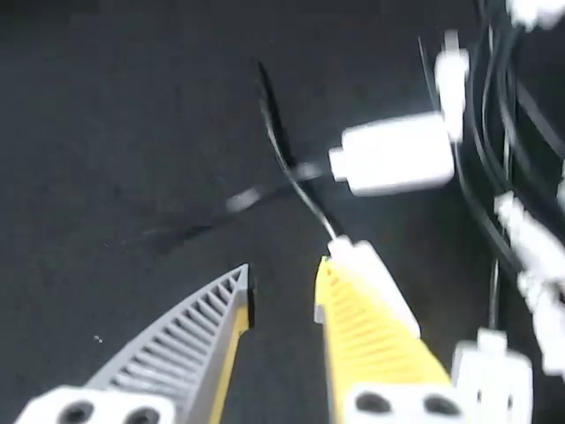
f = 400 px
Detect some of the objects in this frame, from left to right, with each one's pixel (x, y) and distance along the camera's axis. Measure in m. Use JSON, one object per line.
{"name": "black cable", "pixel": [173, 230], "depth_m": 0.227}
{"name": "black cable", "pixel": [268, 109], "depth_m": 0.221}
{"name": "white plastic adapter", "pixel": [413, 152], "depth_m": 0.182}
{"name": "white cable connector", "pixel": [452, 64], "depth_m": 0.201}
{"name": "white plastic adapter", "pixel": [493, 382], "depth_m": 0.171}
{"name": "black cable", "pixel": [493, 171], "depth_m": 0.192}
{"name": "black cable", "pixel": [494, 282], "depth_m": 0.187}
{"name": "black cable", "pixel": [510, 261], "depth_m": 0.186}
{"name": "black cable", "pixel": [527, 102], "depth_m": 0.192}
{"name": "black cable", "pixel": [533, 177], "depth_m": 0.188}
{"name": "white cable connector", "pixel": [561, 191], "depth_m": 0.184}

